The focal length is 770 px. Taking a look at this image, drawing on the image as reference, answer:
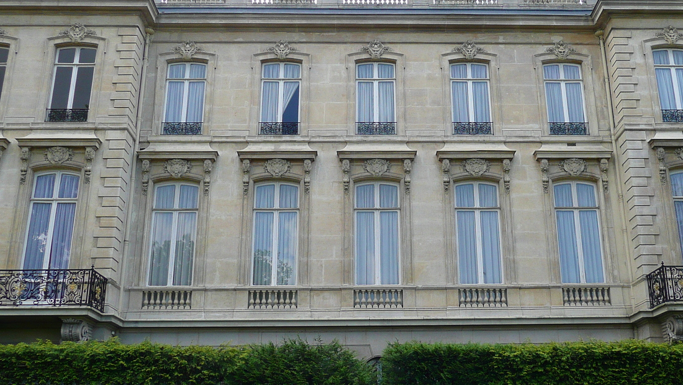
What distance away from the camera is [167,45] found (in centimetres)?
2034

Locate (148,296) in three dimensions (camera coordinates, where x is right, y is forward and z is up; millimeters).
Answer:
(-4443, 18144, -2387)

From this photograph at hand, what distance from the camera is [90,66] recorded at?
768 inches

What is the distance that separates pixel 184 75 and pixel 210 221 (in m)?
4.16

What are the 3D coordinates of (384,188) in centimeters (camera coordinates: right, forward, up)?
(107, 1892, 11)

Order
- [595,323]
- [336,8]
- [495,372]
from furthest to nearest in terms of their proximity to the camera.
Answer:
1. [336,8]
2. [595,323]
3. [495,372]

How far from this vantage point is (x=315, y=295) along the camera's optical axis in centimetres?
1791

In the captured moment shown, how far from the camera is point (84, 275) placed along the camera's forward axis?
1697 cm

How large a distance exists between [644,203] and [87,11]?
1454 centimetres

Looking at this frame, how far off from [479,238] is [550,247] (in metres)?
1.69

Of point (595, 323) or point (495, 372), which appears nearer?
point (495, 372)

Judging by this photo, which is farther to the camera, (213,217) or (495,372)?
(213,217)

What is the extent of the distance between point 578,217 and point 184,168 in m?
9.71

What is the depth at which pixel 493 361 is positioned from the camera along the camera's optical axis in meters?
14.4

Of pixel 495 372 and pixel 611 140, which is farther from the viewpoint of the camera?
pixel 611 140

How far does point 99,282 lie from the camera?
17.0m

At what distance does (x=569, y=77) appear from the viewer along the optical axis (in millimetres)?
19821

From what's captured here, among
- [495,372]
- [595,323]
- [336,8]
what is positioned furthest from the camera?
[336,8]

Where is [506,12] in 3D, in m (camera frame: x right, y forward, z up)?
(4.35, 19.79, 4.71)

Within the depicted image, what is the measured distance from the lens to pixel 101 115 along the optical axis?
61.6ft

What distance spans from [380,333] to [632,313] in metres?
5.79

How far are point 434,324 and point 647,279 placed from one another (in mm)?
4829

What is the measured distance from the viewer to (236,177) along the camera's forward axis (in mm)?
18953
